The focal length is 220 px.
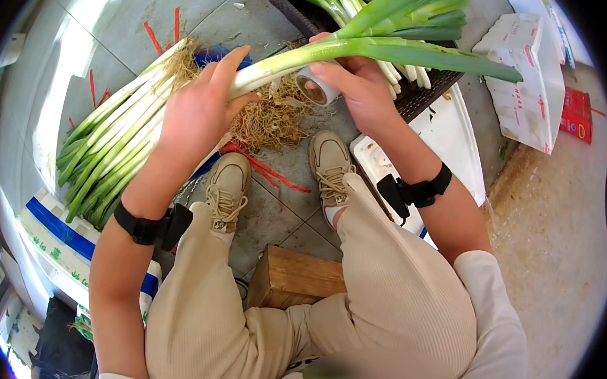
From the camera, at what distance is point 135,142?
1.264 ft

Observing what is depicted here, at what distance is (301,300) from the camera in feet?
1.660

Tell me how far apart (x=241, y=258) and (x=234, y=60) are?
59.2 cm

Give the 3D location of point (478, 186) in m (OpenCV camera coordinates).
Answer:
(0.771, -0.028, 0.713)

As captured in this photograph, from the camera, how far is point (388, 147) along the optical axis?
0.258 meters

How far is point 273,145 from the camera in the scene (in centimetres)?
52.3

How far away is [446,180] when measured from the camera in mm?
243

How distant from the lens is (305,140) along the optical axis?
1.818 feet

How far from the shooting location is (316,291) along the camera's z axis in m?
0.523

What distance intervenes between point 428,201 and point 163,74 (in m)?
0.547

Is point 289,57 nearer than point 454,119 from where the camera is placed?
Yes

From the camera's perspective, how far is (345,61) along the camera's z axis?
228 millimetres

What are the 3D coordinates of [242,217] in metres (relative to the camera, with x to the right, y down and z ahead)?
(-0.177, 0.081, 0.603)

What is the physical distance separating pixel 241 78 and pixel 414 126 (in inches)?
21.63

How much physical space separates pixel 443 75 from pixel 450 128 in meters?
0.186

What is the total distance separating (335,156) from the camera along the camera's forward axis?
0.525m

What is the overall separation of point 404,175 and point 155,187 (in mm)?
312

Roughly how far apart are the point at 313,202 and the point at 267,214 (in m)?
0.135

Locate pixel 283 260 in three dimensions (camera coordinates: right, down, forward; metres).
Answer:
(-0.058, 0.203, 0.596)
